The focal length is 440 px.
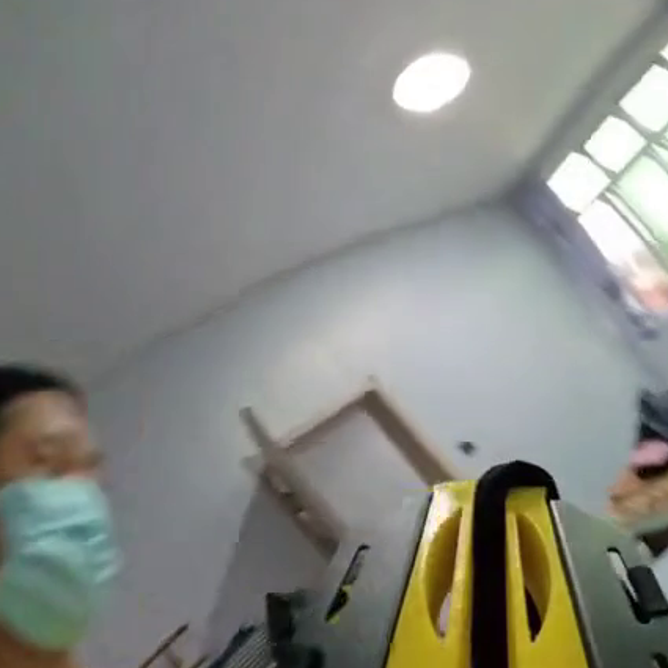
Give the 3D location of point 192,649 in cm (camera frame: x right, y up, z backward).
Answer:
(-95.2, -164.3, -206.5)

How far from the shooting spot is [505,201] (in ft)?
14.958

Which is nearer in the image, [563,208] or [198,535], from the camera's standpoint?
[198,535]

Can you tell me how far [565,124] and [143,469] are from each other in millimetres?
4461

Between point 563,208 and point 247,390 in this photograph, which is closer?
point 247,390

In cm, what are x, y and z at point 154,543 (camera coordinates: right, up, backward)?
(-113.0, -109.6, -236.9)

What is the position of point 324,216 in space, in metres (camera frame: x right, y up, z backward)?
(-0.095, 0.836, -3.244)

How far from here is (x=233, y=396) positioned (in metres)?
2.925

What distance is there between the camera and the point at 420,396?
3121mm

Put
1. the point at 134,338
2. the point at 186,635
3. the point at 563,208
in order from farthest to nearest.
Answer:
the point at 563,208 → the point at 134,338 → the point at 186,635

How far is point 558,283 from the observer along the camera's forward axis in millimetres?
4051

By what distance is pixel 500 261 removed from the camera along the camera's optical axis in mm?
4034

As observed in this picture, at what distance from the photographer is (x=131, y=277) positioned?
250.1 cm

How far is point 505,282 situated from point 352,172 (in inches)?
69.50

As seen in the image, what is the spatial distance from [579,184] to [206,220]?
10.990 feet

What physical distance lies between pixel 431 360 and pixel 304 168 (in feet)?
5.324

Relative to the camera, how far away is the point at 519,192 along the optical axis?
14.745 ft

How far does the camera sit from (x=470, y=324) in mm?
3568

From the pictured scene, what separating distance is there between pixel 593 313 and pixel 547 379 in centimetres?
108.7

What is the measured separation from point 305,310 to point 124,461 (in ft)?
5.248

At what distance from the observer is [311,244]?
3.421m

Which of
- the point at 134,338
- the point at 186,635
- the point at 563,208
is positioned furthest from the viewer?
the point at 563,208
